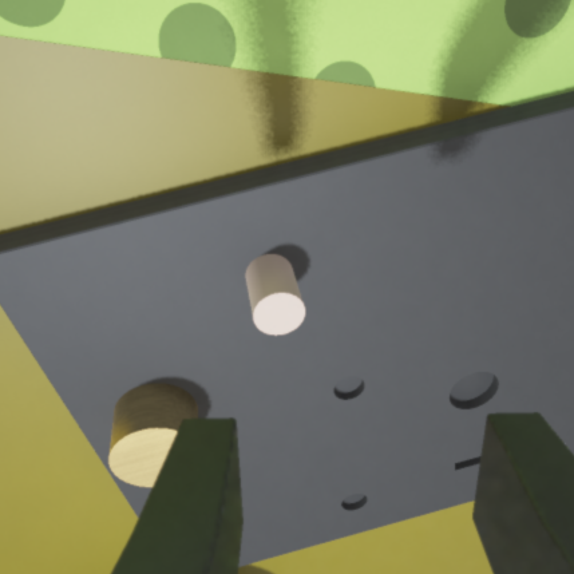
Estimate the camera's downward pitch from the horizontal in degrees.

54 deg.

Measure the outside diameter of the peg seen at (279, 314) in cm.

1.5 cm.

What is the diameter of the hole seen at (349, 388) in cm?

1.2 cm.

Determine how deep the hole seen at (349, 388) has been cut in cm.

0.4 cm.

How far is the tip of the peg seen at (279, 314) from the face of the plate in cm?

2.1 cm.

